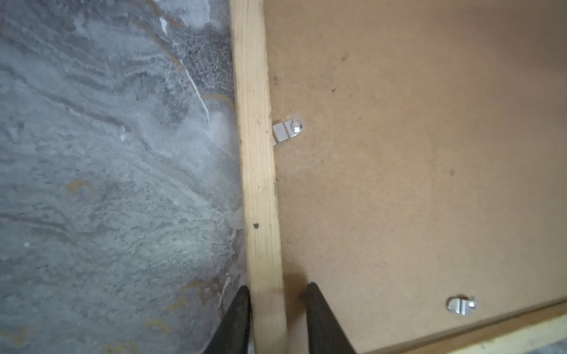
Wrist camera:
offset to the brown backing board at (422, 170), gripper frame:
86 mm to the right / 41 mm up / 45 mm forward
